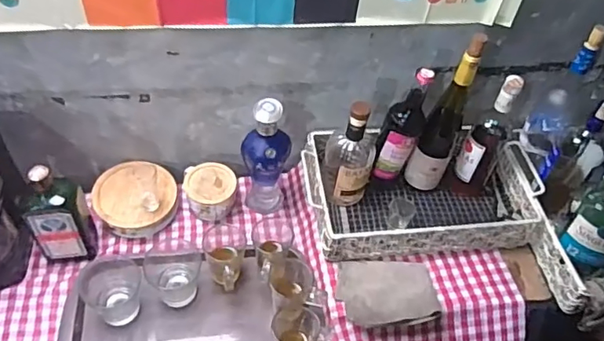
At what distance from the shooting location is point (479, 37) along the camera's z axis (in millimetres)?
812

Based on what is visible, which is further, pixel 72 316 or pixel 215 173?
pixel 215 173

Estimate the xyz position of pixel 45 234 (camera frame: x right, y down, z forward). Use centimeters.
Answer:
(-42.4, 10.5, 85.2)

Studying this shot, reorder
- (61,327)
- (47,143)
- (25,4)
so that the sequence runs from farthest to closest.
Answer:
(47,143) > (61,327) > (25,4)

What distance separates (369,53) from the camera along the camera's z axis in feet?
2.971

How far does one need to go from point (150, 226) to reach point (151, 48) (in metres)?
0.337

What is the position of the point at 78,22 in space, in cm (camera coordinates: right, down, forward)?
(-34.2, -22.5, 78.7)

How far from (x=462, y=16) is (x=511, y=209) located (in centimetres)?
39.1

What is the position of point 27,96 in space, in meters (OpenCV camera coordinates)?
(-0.466, -0.126, 0.876)

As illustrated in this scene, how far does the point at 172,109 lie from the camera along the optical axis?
94.8 cm

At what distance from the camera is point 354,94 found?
0.969 metres

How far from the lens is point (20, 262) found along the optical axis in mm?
894

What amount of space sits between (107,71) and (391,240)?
0.569 metres

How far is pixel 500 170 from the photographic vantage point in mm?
1040

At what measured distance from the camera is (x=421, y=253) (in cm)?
94.3

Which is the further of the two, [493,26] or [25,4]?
[493,26]

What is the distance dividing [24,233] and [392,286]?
64.4cm

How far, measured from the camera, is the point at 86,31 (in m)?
0.804

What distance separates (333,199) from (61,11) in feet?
1.833

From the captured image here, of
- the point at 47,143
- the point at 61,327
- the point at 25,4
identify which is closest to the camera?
the point at 25,4

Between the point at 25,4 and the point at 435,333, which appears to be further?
the point at 435,333

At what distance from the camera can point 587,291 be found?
848 millimetres

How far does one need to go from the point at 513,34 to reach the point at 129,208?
0.762 meters
